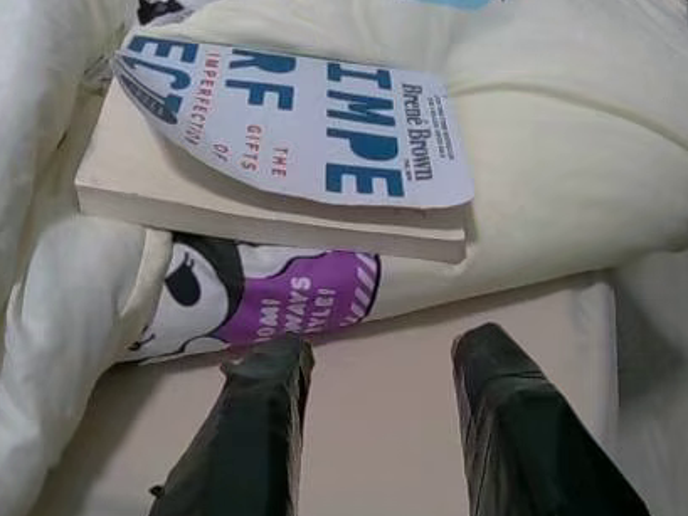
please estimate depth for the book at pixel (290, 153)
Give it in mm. That's 369 mm.
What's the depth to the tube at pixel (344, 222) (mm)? I'd need a view that shows the tube, and this one doesn't.
